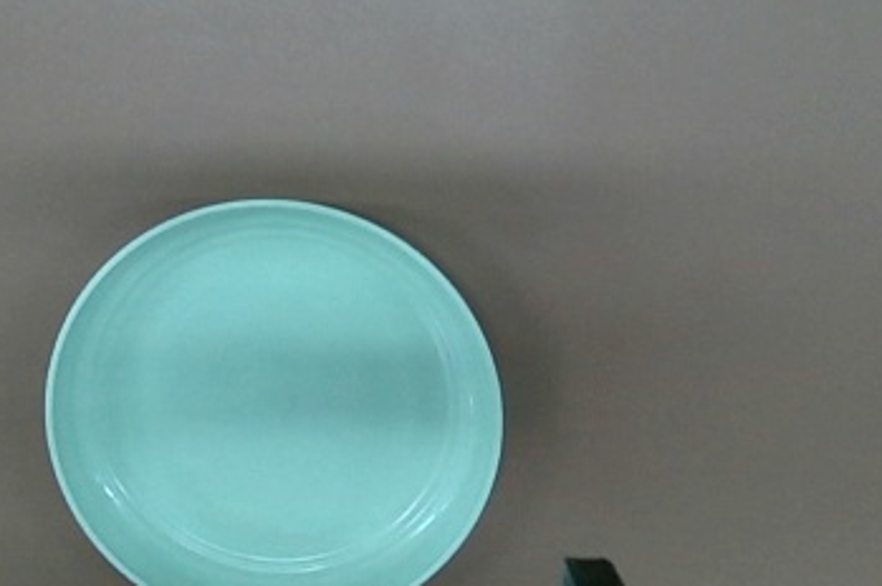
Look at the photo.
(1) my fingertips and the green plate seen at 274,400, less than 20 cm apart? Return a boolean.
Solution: False
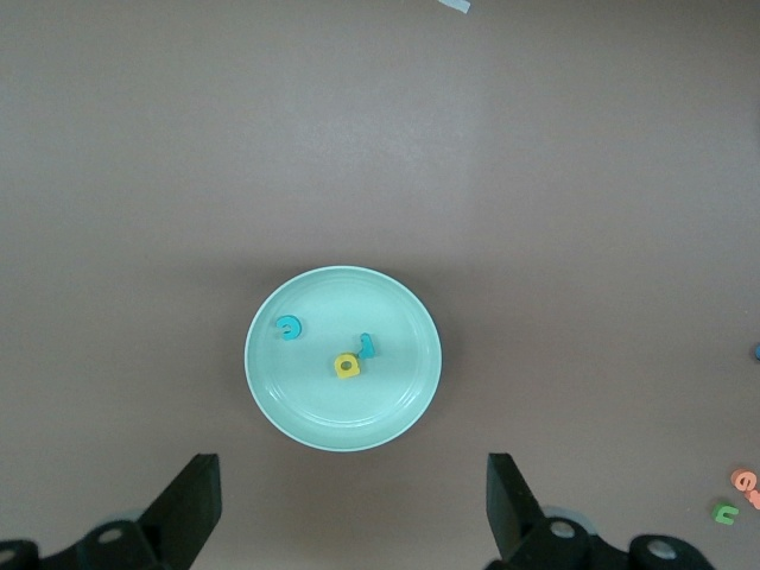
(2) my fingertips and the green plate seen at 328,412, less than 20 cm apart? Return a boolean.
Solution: False
